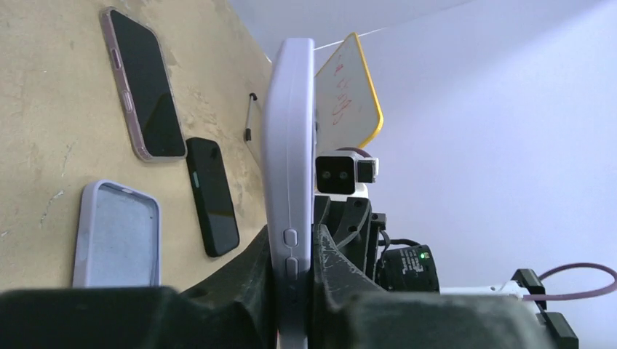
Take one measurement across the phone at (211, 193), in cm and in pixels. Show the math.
Actual span ≈ 15.1 cm
Edge pixels: (200, 138), (224, 254)
Apparent span = √((224 − 200)² + (254 − 138)²) = 118 px
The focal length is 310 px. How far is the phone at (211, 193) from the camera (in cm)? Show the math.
Distance = focal length × actual span ÷ apparent span = 310 × 15.1 ÷ 118 = 39.7 cm
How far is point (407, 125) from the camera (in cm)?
83.7
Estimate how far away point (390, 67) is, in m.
0.87
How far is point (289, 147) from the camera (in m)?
0.07
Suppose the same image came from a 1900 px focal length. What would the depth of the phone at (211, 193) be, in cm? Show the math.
Distance = focal length × actual span ÷ apparent span = 1900 × 15.1 ÷ 118 = 243.1 cm
